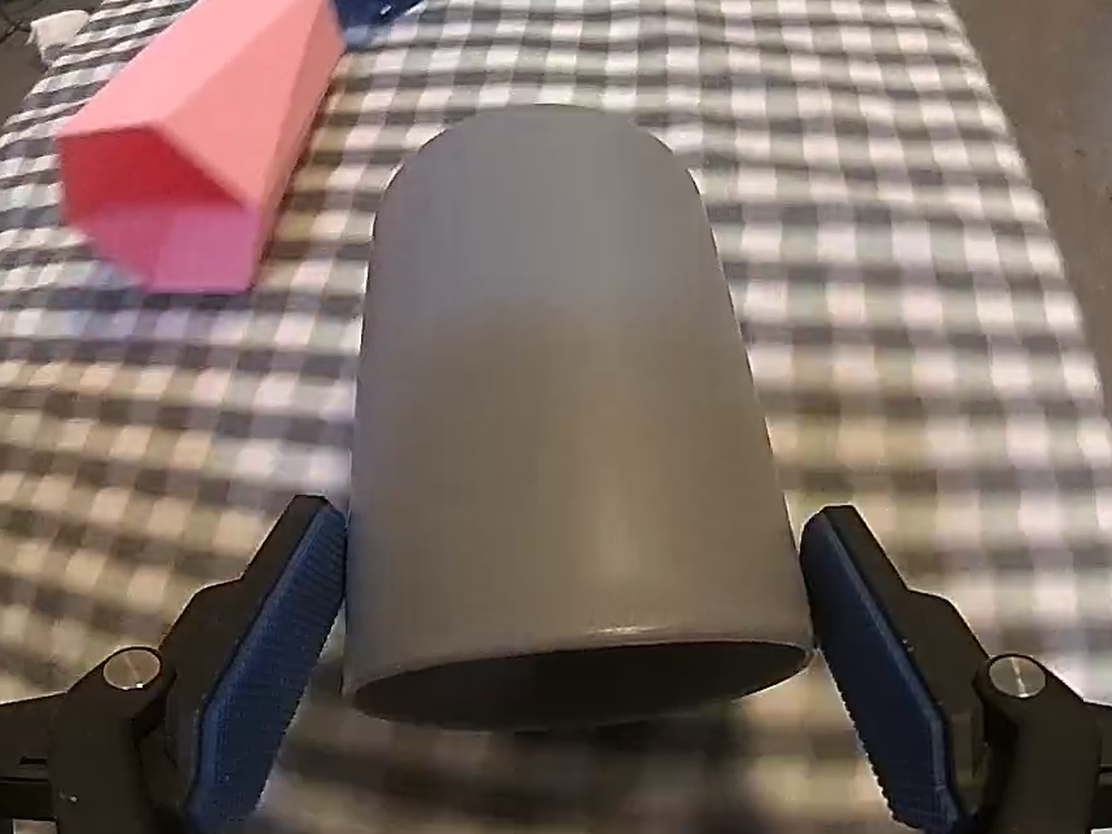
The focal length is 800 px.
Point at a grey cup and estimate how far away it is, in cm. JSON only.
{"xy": [562, 391], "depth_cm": 10.3}
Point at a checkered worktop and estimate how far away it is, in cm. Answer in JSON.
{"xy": [835, 55], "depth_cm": 24.7}
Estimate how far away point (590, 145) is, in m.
0.13
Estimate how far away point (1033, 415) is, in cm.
16.4
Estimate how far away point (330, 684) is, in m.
0.15
